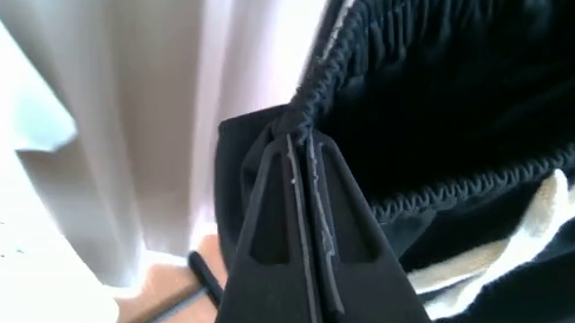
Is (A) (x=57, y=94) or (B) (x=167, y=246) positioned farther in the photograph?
(B) (x=167, y=246)

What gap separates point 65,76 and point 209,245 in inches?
34.03

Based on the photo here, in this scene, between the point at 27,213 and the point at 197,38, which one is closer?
the point at 27,213

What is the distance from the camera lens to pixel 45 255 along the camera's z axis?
44.6 centimetres

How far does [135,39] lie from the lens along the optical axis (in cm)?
50.6

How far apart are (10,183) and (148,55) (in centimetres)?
26.1

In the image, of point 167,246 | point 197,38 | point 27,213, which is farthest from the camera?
point 167,246

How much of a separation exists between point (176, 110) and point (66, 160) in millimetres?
197

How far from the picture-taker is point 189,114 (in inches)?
26.85

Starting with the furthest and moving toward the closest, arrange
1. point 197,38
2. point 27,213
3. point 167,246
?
point 167,246, point 197,38, point 27,213

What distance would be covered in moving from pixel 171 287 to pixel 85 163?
0.674m

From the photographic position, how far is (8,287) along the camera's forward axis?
0.455m

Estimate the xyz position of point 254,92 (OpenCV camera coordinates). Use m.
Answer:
(-0.065, -0.133, 0.743)

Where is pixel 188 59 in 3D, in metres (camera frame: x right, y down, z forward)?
(-0.150, -0.153, 0.572)

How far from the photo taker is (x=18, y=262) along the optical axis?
428 mm

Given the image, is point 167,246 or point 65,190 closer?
point 65,190

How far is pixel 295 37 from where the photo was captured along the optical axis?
67.9cm

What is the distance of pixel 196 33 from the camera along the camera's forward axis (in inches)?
21.22

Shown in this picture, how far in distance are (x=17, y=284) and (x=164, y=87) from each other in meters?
0.336

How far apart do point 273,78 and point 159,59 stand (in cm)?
25.2

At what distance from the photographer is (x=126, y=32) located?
497 mm

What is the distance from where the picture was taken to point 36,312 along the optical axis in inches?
21.42

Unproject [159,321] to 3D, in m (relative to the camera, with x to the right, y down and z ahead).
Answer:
(-0.355, 0.444, 1.045)
